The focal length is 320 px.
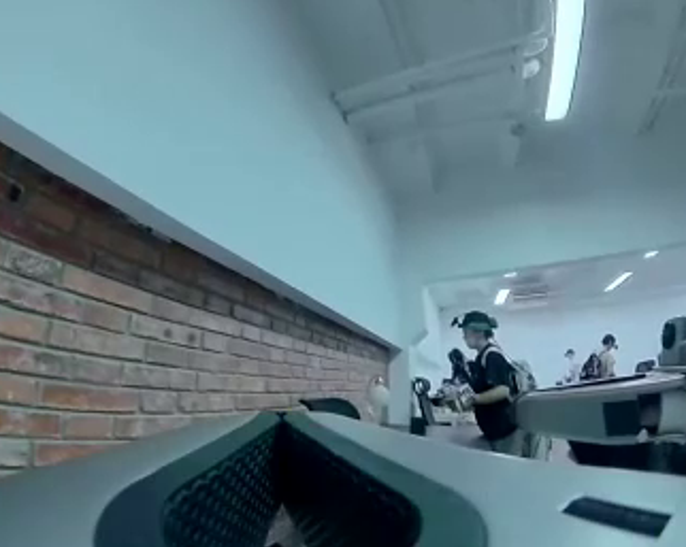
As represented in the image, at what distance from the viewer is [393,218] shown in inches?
130.22

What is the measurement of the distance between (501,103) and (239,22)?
2178 mm

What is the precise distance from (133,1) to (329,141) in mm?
1271

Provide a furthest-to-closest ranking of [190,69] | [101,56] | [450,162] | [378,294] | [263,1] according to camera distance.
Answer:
1. [450,162]
2. [378,294]
3. [263,1]
4. [190,69]
5. [101,56]

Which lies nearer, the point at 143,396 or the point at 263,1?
the point at 143,396

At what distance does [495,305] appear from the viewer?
582.3 centimetres

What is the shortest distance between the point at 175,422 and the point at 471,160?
3.551 meters

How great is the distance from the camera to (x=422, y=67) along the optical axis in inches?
66.45

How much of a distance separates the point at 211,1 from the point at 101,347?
111.2 cm

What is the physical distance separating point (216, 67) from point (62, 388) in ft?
3.113

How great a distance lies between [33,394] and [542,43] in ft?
8.415

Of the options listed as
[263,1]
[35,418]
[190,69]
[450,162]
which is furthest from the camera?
[450,162]

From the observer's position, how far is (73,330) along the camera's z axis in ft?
1.662

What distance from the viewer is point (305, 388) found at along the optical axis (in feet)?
4.646

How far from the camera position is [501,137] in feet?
9.222

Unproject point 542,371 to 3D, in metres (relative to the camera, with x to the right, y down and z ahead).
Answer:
(3.484, 1.711, 5.240)

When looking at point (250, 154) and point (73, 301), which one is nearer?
point (73, 301)

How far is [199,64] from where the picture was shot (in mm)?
745

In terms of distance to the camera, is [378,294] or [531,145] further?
[531,145]

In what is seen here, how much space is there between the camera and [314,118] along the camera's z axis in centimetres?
154.5

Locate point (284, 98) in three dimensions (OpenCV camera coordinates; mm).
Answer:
(-233, -744, 1239)

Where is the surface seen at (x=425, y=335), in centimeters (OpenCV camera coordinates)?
(82.4, 61.9, 322.9)

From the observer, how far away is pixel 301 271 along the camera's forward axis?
1.208 m
